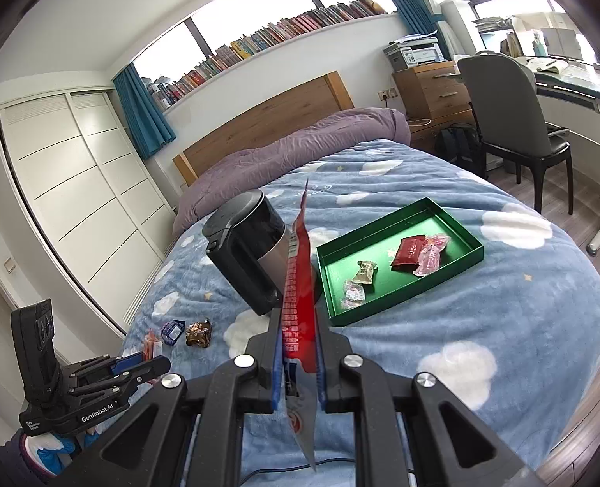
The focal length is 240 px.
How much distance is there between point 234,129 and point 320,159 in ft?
3.04

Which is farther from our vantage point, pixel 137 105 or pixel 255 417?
pixel 137 105

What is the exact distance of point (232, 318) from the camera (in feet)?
1.73

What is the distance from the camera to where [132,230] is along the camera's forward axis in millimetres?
1420

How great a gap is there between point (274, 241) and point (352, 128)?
1.11 m

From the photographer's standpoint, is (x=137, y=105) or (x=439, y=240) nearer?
(x=439, y=240)

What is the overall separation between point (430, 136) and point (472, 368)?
1.73 metres

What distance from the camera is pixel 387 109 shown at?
1.22m

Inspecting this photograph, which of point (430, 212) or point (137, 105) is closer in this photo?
point (430, 212)

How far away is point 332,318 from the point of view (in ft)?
1.24

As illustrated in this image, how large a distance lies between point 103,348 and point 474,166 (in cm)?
276.3

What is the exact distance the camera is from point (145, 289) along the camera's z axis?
1.35 metres

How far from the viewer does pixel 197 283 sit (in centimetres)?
76.5

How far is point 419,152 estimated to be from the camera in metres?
0.86

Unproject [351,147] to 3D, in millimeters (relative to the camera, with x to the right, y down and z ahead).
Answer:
(287, -538, 1250)

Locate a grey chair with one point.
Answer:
(509, 108)

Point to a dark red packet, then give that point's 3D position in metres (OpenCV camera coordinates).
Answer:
[410, 250], at (0.214, 0.013, 0.431)

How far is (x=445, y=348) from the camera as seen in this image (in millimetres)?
262

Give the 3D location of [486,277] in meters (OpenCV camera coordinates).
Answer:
(0.302, 0.052, 0.300)
